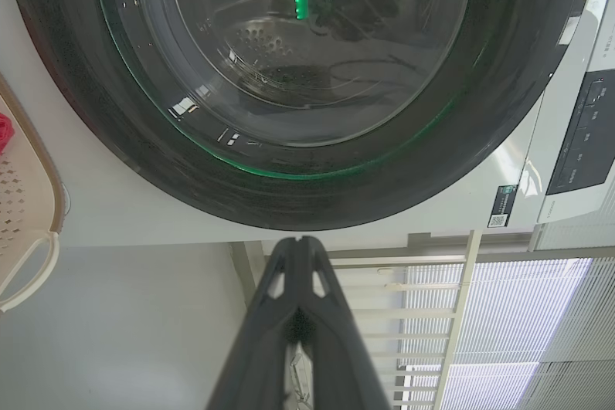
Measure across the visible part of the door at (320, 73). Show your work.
Real size ~ 47.8 cm
Edges: (49, 73), (552, 73)
Apparent size = 552 - 49 = 503 px
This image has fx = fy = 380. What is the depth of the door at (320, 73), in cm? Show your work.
Depth = focal length * real size / apparent size = 380 * 47.8 / 503 = 36.1 cm
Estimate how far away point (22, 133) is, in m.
0.441
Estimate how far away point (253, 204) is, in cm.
44.6
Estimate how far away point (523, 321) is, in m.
1.776
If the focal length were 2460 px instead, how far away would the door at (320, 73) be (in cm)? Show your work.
Depth = focal length * real size / apparent size = 2460 * 47.8 / 503 = 233.8 cm
